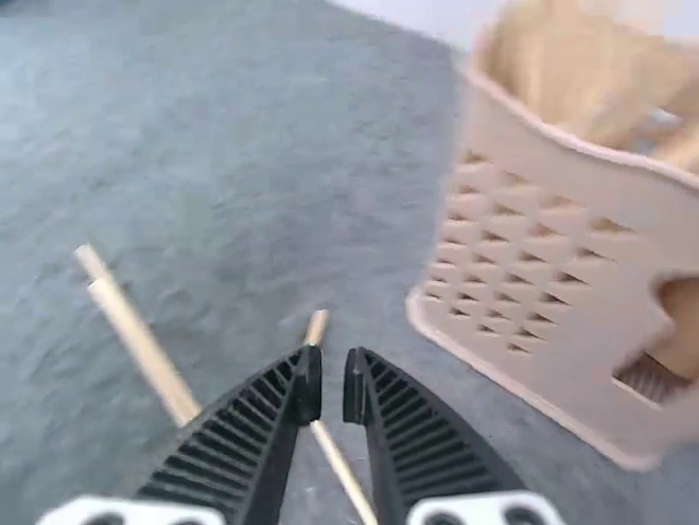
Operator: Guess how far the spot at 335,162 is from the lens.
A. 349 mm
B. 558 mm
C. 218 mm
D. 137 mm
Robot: A
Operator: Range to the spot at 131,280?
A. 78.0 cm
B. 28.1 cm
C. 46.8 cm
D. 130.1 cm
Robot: B
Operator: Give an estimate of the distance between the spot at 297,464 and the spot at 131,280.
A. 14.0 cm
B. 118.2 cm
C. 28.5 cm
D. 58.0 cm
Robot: A
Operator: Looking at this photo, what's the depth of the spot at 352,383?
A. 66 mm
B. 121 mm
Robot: B
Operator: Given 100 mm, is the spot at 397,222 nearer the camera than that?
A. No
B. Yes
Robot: A
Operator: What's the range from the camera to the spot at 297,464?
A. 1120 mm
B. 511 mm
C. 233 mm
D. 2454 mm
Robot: C
